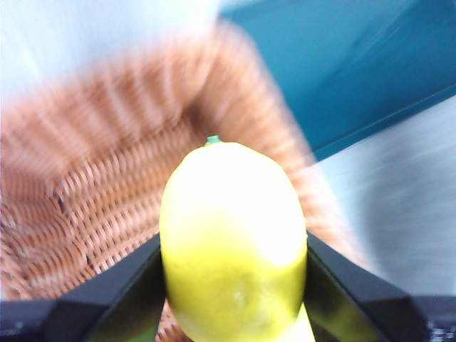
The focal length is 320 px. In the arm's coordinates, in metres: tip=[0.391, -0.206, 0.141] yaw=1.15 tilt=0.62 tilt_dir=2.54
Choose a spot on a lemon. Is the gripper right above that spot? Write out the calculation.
Lemon: pixel (234, 243)
Spot straight below the gripper: (233, 236)
Gap right in the picture ~ -0.006 m
Gap up in the picture ~ -0.004 m
Picture right, in the arm's axes = (cos(yaw), sin(yaw)) = (cos(1.15), sin(1.15)) = (0.408, 0.913)
Picture up, in the arm's axes = (-sin(yaw), cos(yaw)) = (-0.913, 0.408)
Move = gap right * picture right + gap up * picture up = -0.006 * (0.408, 0.913) + (-0.004) * (-0.913, 0.408) = (0.001, -0.007) m
New position = tip + move = (0.391, -0.206) + (0.001, -0.007) = (0.392, -0.213) m
Distance to move = sqrt(0.001**2 + (-0.007)**2) = 0.007 m
Lined up (within 0.02 m)? 0.007 < 0.02, so yes
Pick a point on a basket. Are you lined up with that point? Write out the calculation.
Basket: pixel (93, 193)
Spot straight below the gripper: (233, 236)
Gap right in the picture ~ -0.093 m
Gap up in the picture ~ 0.038 m
Picture right, in the arm's axes = (cos(yaw), sin(yaw)) = (cos(1.15), sin(1.15)) = (0.408, 0.913)
Picture up, in the arm's axes = (-sin(yaw), cos(yaw)) = (-0.913, 0.408)
Move = gap right * picture right + gap up * picture up = -0.093 * (0.408, 0.913) + 0.038 * (-0.913, 0.408) = (-0.073, -0.069) m
New position = tip + move = (0.391, -0.206) + (-0.073, -0.069) = (0.318, -0.275) m
Distance to move = sqrt((-0.073)**2 + (-0.069)**2) = 0.100 m
Lined up (within 0.02 m)? 0.100 >= 0.02, so no
